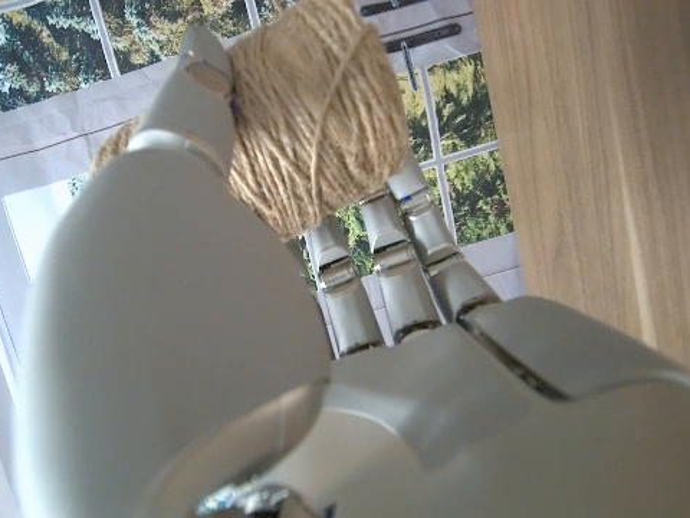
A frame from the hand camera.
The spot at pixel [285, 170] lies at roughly 10.0 centimetres from the camera.
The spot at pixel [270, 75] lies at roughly 9.8 centimetres from the camera.
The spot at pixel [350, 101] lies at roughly 9.9 centimetres from the camera.
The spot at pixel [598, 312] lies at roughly 37.9 centimetres from the camera.
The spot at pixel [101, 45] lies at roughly 39.7 centimetres from the camera.
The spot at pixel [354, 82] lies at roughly 9.8 centimetres from the camera.
